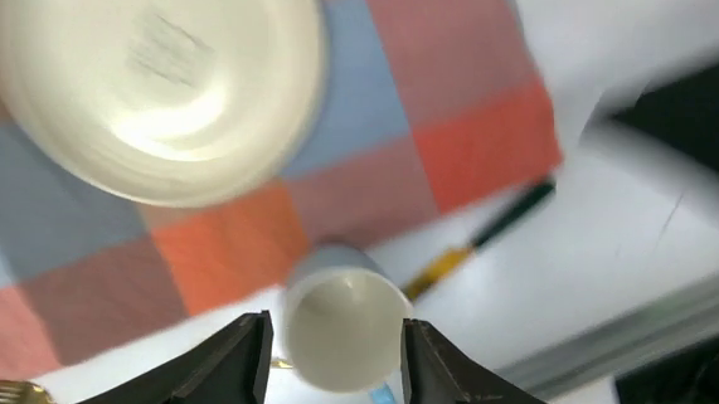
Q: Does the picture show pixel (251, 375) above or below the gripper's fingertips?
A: below
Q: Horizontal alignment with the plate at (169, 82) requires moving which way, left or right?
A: left
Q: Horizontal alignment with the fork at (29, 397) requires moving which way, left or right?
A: left
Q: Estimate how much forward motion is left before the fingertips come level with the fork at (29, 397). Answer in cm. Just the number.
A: 8.3
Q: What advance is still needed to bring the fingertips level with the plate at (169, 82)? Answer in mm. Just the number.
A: 226
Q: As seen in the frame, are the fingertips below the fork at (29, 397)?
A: no
